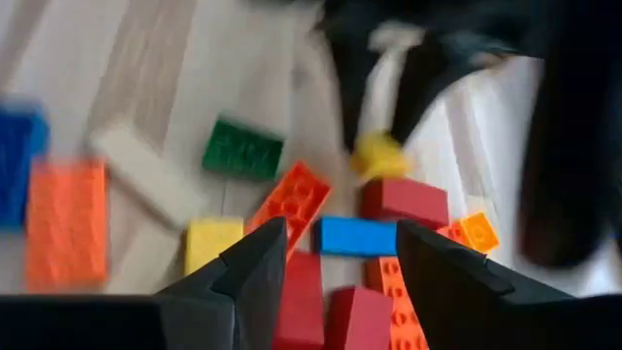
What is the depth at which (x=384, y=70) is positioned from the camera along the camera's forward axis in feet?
1.089

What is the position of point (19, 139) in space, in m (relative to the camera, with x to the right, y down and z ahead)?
(-0.151, -0.019, 0.166)

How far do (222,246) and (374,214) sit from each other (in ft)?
0.367

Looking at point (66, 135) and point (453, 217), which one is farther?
point (453, 217)

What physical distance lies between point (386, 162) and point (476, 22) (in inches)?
3.63

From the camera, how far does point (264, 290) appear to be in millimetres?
74

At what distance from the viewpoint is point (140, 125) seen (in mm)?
213

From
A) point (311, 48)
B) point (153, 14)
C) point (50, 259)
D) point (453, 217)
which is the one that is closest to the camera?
point (50, 259)

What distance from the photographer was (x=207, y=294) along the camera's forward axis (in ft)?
0.189

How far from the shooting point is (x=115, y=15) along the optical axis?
241mm

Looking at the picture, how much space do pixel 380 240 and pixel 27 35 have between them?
0.273m

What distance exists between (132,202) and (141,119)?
5.9 centimetres

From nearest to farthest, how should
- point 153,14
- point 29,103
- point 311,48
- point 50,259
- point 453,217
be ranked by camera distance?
point 50,259 → point 29,103 → point 153,14 → point 453,217 → point 311,48

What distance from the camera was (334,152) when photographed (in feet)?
0.865

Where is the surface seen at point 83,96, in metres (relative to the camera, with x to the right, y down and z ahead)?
(-0.148, -0.051, 0.207)

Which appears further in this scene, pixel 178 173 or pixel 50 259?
pixel 178 173

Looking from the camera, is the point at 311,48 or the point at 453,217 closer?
the point at 453,217

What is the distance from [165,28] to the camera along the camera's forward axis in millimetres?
253

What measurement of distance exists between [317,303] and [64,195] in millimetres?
149

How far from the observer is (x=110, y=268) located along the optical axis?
0.166 metres

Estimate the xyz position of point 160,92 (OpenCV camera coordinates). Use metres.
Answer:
(-0.107, -0.059, 0.229)

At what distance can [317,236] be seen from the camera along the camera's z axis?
0.725 ft

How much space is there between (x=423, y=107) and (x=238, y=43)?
0.549 feet
